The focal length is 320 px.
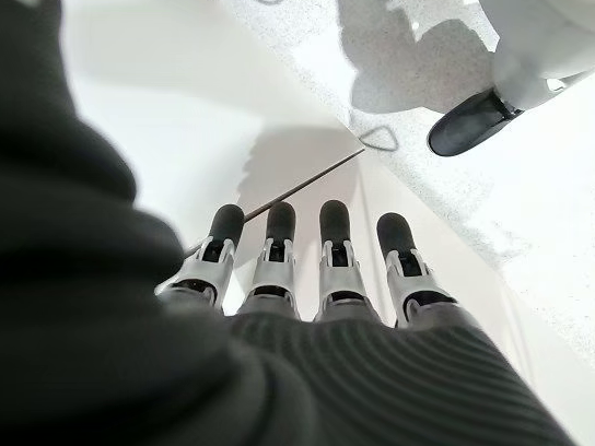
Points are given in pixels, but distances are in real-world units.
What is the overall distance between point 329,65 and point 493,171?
30.3 centimetres

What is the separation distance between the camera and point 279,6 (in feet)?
1.754

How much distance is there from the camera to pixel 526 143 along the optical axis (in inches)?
18.99

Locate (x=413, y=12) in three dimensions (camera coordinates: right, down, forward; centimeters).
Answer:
(17.0, -31.0, 48.5)

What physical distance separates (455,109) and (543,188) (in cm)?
17.0

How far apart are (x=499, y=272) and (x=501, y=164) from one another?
0.172m

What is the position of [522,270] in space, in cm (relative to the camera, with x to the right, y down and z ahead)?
(34.8, 7.4, 52.3)

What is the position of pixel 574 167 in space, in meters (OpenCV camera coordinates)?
(0.387, -0.078, 0.471)

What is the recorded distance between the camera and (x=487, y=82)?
1.571 feet

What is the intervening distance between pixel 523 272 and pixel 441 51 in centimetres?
35.9

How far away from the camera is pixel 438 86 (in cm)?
50.0

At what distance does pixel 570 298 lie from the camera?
51.2 cm

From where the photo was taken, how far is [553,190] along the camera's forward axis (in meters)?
0.485

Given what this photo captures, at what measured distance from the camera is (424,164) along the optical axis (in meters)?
0.529

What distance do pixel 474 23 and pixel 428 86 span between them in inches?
3.77

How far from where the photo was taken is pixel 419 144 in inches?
20.66

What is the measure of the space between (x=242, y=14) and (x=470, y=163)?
449 millimetres

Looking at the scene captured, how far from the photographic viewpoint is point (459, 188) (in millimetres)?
523
